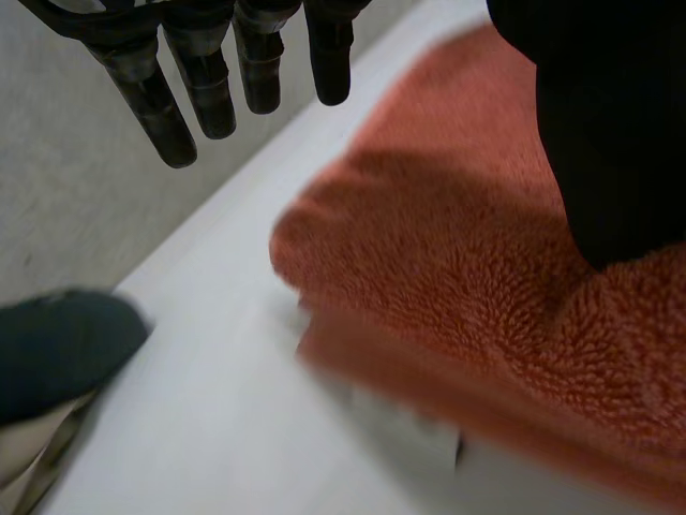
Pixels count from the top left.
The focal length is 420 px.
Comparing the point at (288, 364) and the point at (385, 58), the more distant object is the point at (385, 58).
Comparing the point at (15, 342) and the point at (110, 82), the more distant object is the point at (110, 82).
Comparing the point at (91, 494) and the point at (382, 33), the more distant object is the point at (382, 33).
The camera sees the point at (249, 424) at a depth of 196 millimeters.
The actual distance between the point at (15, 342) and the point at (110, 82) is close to 417 millimeters.
